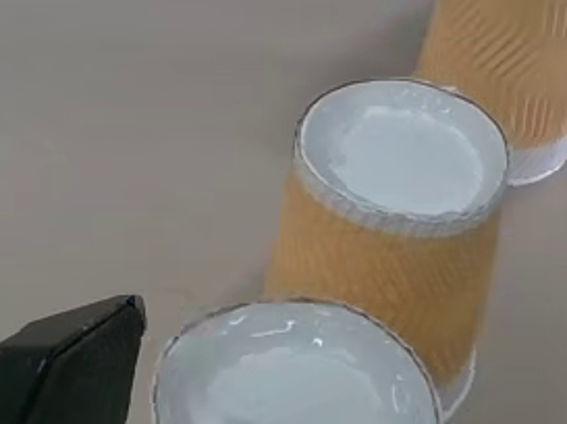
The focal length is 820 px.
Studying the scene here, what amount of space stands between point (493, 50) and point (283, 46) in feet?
0.35

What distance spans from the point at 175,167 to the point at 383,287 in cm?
13.4

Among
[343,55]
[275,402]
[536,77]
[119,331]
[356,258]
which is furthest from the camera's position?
[343,55]

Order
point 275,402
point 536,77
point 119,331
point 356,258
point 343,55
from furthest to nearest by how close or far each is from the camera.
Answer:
point 343,55, point 536,77, point 356,258, point 275,402, point 119,331

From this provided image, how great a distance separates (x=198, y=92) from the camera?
1.111 feet

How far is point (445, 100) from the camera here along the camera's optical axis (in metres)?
0.21

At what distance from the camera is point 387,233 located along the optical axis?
18.6 cm

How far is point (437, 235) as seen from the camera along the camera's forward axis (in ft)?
0.61

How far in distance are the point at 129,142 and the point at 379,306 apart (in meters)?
0.15

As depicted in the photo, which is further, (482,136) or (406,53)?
(406,53)

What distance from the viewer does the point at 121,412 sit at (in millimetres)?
95

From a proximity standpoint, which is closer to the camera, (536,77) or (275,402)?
(275,402)

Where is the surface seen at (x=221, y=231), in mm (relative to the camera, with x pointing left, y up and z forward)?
(21, -7, 286)

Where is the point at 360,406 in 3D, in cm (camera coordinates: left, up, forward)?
(-1.4, -3.5, 14.8)

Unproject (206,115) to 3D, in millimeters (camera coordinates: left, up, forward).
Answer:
(29, 38, 330)

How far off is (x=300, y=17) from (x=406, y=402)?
264 millimetres

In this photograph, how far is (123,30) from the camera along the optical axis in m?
0.37

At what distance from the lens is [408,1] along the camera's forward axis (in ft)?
1.30

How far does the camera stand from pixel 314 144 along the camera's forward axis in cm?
20.2

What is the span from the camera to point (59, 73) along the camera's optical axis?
342 millimetres

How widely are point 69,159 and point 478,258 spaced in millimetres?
169

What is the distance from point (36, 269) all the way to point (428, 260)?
0.14 metres

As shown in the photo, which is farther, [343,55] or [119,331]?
[343,55]
